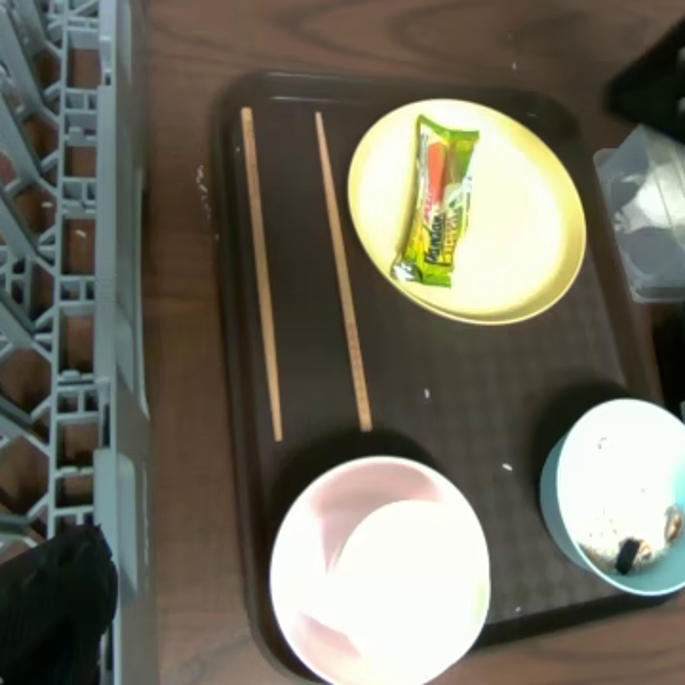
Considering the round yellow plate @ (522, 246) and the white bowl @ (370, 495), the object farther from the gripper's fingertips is the round yellow plate.
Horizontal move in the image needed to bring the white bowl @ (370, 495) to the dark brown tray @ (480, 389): right.
